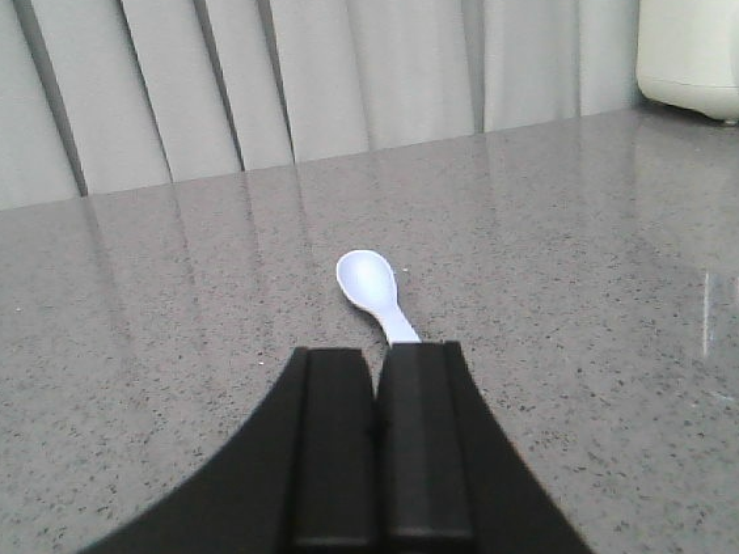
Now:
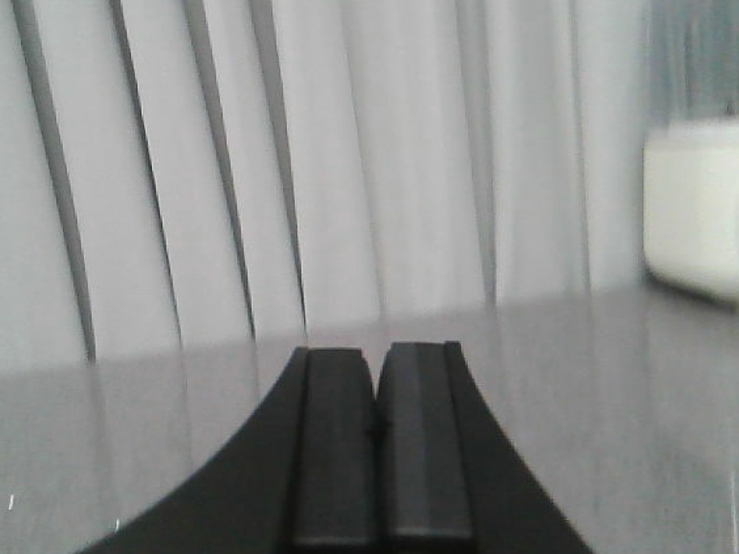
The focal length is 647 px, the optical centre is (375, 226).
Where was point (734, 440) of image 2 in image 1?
[711, 237]
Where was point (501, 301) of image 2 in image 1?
[489, 128]
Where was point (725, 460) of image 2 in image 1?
[701, 253]
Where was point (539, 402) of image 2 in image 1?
[525, 213]
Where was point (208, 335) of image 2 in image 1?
[197, 168]
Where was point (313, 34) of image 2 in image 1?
out of view
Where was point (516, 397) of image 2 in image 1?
[503, 210]
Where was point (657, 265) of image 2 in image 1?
[648, 85]
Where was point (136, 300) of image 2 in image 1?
[121, 132]
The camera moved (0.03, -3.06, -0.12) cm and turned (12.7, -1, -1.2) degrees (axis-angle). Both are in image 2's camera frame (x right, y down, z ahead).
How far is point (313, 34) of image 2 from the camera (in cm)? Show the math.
Match in image 1: out of view, so can't triangulate
Estimated depth ≈ 72.5 cm
